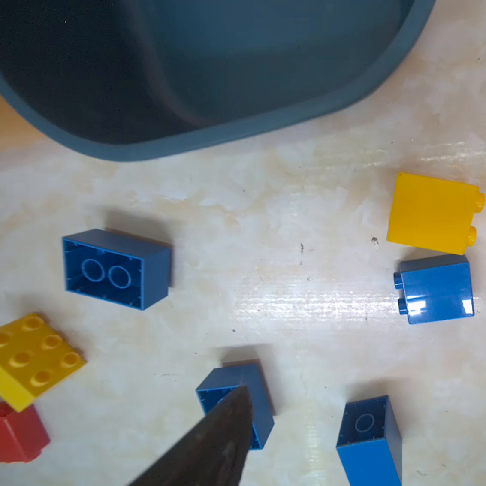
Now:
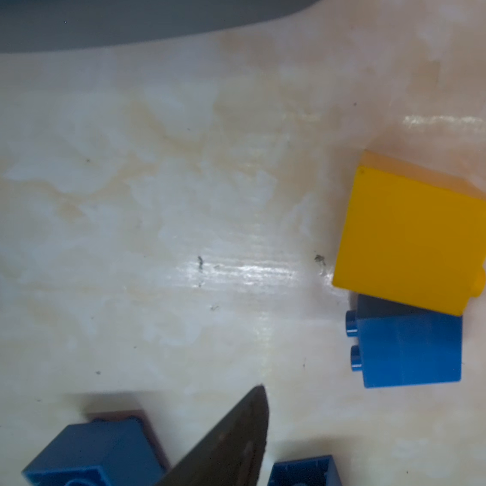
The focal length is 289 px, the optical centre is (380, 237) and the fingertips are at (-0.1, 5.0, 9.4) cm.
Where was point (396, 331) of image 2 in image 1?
[427, 279]
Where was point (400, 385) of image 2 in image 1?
[434, 322]
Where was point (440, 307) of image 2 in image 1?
[449, 250]
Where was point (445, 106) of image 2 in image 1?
[445, 137]
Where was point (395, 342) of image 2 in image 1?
[427, 287]
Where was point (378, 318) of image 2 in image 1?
[415, 271]
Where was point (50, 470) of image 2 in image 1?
[211, 389]
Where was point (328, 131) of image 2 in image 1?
[377, 160]
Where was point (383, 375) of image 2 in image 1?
[421, 314]
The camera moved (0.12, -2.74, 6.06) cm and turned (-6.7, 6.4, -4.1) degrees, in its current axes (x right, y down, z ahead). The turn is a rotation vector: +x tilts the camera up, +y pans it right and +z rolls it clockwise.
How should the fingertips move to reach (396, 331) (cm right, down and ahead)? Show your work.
Same point in image 1: (427, 279)
Lens distortion: small
Without the rotation = (427, 279) rotated by (6.7, -6.4, 4.1) degrees = (392, 247)
Disparity in y = 247 - 331 = -84 px
Pixels from centre = 247 - 237 = 10 px
Depth = (focal length * move down - pixels from centre * move ahead) / disparity = (289 * (-2.74) - 10 * 6.06) / (-84) = (-791.86 - 60.6) / (-84) = -852.46 / (-84) = 10.1 cm
Right of the camera: about 0.5 cm
Down from the camera: about 3.1 cm
From the fingertips = (right, down, depth) - fingertips = (0.5, 3.1, 10.1) - (-0.1, 5.0, 9.4) = (0.6, -1.9, 0.7) cm
Between the fingers? no
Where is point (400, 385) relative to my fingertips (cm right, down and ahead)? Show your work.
Same point in image 1: (434, 322)
Lens distortion: small
Without the rotation = (434, 322) rotated by (6.7, -6.4, 4.1) degrees = (395, 288)
Disparity in y = 288 - 385 = -97 px
Pixels from centre = 288 - 237 = 51 px
Depth = (focal length * move down - pixels from centre * move ahead) / disparity = (289 * (-2.74) - 51 * 6.06) / (-97) = (-791.86 - 309.06) / (-97) = -1100.92 / (-97) = 11.3 cm
Right of the camera: about 0.8 cm
Down from the camera: about 5.4 cm
From the fingertips = (right, down, depth) - fingertips = (0.8, 5.4, 11.3) - (-0.1, 5.0, 9.4) = (0.9, 0.4, 1.9) cm
Between the fingers? maybe
